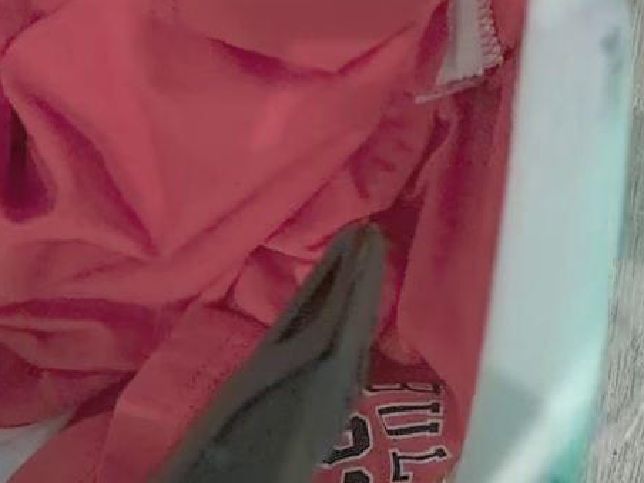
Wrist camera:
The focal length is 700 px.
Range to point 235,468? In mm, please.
I'd say 84 millimetres.
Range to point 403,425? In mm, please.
I'd say 202 millimetres.
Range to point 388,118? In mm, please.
I'd say 159 millimetres.
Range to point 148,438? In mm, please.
I'd say 186 millimetres.
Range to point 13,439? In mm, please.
I'd say 227 millimetres.
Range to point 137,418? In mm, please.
I'd say 189 millimetres.
